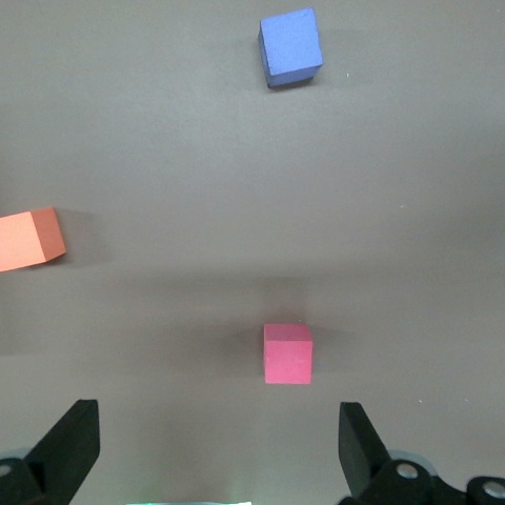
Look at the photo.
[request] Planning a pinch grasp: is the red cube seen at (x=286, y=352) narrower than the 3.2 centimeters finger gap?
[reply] nope
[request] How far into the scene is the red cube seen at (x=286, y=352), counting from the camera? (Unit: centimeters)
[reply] 50.8 centimeters
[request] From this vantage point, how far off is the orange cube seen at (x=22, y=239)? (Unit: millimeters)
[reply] 478 millimeters
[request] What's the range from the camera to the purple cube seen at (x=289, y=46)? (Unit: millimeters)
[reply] 438 millimeters
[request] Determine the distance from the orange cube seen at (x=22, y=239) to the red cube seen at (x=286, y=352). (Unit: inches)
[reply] 13.6 inches
